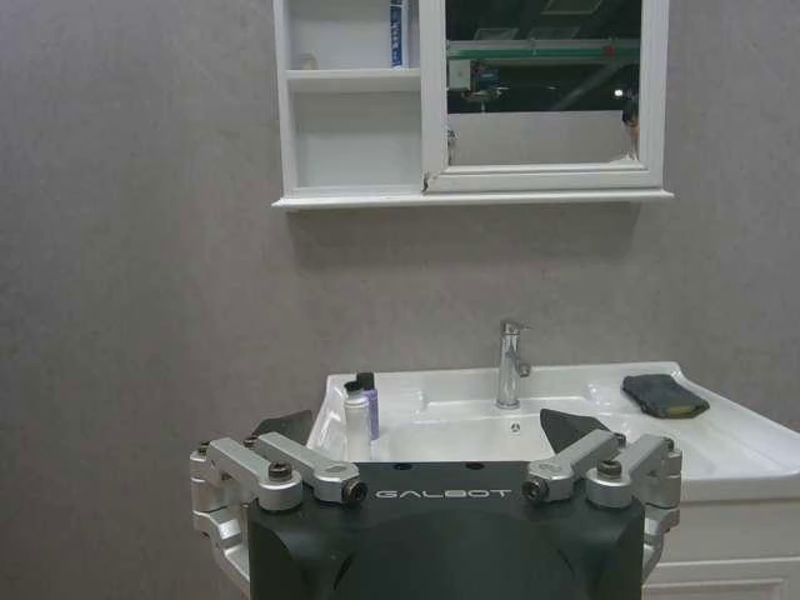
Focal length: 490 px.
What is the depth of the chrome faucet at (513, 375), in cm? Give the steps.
Physical span ≈ 18.6 cm
Endpoints: (512, 407), (517, 322)
Apparent span = √((517 − 512)² + (407 − 322)²) = 85 px
Distance from the camera = focal length × physical span ÷ apparent span = 490 × 18.6 ÷ 85 = 107.2 cm
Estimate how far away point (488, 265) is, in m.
1.065
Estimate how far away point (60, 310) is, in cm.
105.8
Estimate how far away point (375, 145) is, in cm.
102.6
